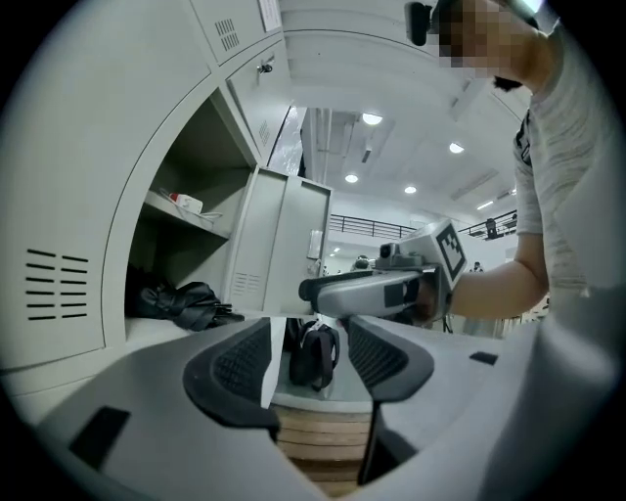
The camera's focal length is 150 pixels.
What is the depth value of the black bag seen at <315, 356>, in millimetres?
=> 833mm
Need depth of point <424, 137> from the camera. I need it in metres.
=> 2.856m
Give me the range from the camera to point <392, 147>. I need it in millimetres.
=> 3543mm
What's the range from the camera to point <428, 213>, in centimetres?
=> 578.2cm
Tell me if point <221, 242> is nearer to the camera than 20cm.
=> no
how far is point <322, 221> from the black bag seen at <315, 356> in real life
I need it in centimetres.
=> 86.4cm
